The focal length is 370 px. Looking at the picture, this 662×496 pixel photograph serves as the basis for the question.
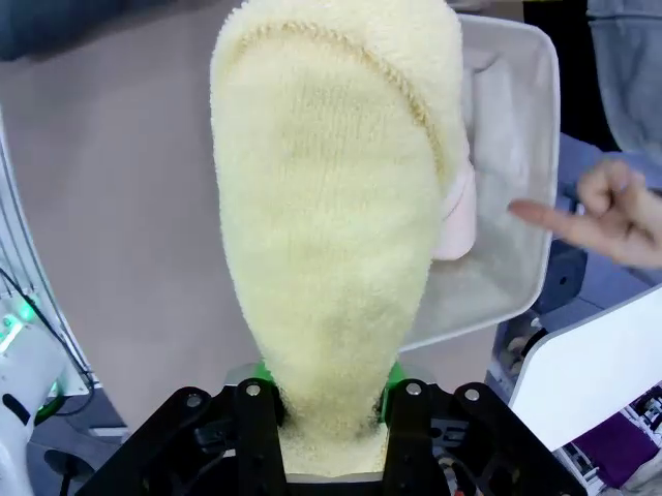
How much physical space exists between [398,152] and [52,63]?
377 mm

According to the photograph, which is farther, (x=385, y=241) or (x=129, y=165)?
(x=129, y=165)

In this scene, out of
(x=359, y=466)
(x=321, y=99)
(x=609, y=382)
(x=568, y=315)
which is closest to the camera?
(x=321, y=99)

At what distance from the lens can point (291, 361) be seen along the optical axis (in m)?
0.109

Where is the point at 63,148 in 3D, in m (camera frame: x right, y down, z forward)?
(-0.270, -0.107, 0.299)

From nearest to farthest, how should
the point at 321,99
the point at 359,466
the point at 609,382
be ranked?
1. the point at 321,99
2. the point at 359,466
3. the point at 609,382

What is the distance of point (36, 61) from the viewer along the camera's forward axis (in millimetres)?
253

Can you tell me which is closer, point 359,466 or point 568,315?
point 359,466

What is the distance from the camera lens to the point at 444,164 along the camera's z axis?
9.5 cm

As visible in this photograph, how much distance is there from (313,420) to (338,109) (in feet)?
0.311

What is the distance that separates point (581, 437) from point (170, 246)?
6.134 feet

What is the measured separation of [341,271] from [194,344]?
38.9cm

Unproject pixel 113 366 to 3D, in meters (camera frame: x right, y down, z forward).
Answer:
(-0.283, 0.144, 0.415)

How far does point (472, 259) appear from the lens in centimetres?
43.0

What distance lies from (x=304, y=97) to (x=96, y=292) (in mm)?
402

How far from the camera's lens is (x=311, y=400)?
113mm

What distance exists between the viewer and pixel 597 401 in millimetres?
829

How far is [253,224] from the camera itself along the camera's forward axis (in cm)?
9.6

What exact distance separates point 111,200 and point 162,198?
5.7cm

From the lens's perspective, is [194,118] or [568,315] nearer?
[194,118]

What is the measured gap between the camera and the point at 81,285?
363mm

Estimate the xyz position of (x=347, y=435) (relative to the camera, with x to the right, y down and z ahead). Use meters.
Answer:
(0.005, 0.063, 0.120)

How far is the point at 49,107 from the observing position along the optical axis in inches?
10.93
